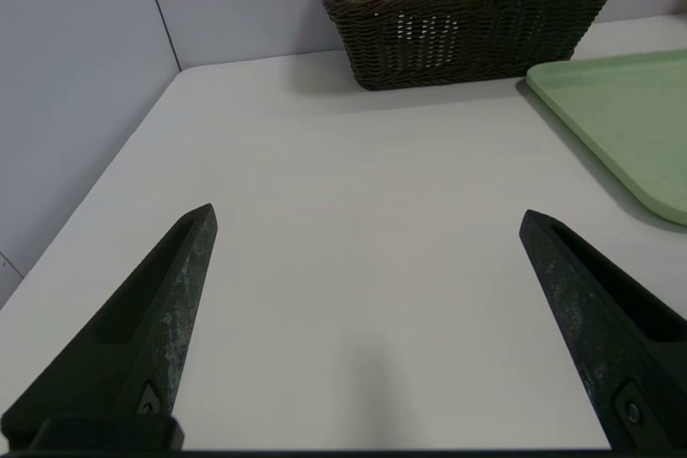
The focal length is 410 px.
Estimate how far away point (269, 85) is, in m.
0.506
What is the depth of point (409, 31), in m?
0.398
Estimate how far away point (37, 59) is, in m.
0.329
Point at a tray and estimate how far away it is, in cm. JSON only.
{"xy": [648, 121], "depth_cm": 34.6}
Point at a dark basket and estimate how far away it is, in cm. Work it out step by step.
Location: (464, 44)
Edges: (344, 45), (576, 45)
Apparent size = 576 − 344 = 232 px
Actual size ≈ 24.2 cm
Depth = focal length × actual size / apparent size = 410 × 24.2 / 232 = 42.8 cm
